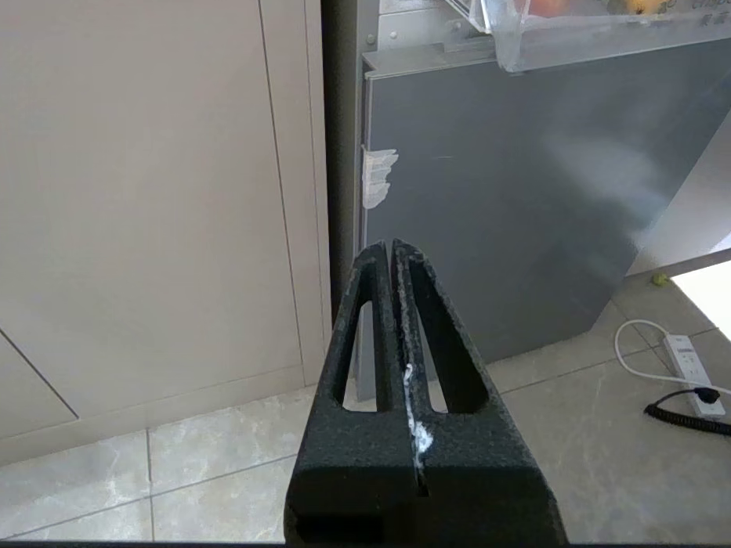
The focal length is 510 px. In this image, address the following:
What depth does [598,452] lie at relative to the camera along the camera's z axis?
108.0 centimetres

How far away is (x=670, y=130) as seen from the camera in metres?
0.796

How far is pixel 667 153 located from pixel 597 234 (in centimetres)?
17.6

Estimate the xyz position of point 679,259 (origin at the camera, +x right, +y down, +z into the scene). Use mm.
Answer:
(784, -36, 1284)

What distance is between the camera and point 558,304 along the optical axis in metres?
1.106

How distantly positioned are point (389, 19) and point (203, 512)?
3.048ft

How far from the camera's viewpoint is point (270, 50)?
1.887 ft

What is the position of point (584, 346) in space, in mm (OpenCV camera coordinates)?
(538, 179, 1262)

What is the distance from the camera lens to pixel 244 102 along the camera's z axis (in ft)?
1.997

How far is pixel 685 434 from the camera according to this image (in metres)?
1.109

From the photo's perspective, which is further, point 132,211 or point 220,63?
point 132,211

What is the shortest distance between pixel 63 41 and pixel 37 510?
0.909 meters

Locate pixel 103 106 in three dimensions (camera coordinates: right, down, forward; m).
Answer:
(-0.292, -0.187, 0.550)

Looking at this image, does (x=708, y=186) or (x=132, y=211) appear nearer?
(x=132, y=211)

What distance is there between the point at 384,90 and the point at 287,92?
129mm

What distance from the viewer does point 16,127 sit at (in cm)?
53.1

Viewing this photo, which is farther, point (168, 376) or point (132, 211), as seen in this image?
point (168, 376)

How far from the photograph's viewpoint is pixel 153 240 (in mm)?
708

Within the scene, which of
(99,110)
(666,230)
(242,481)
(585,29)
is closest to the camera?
(585,29)

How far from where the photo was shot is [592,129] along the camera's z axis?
0.730 m

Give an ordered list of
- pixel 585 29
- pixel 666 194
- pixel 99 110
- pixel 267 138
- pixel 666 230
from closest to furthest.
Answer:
pixel 585 29, pixel 99 110, pixel 267 138, pixel 666 194, pixel 666 230

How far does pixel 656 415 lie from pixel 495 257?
591 mm

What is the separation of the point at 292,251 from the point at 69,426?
1.935ft
